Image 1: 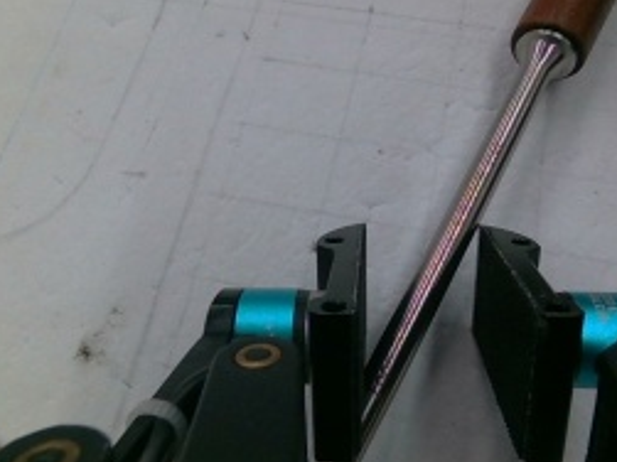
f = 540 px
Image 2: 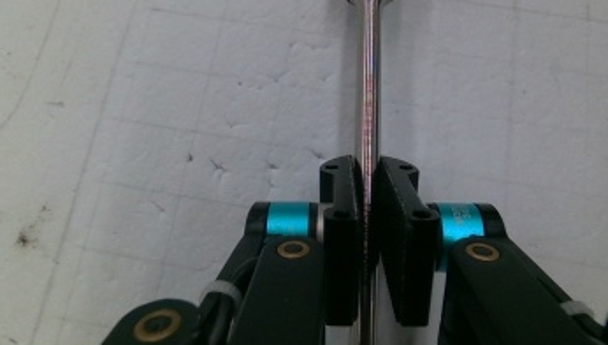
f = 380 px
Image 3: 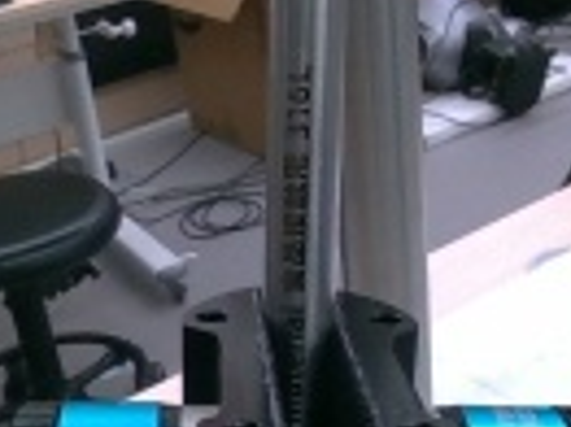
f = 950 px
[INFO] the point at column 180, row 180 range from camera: 259.6 centimetres
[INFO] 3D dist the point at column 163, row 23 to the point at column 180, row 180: 61.8 centimetres
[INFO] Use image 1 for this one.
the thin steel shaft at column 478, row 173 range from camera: 9.4 centimetres
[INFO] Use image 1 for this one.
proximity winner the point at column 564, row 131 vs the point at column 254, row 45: The point at column 564, row 131
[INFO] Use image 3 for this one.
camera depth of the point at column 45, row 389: 143.8 centimetres
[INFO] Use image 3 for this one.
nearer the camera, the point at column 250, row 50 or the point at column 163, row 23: The point at column 250, row 50
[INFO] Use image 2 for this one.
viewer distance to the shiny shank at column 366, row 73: 10.4 centimetres
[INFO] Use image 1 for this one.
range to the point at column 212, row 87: 13.9 centimetres
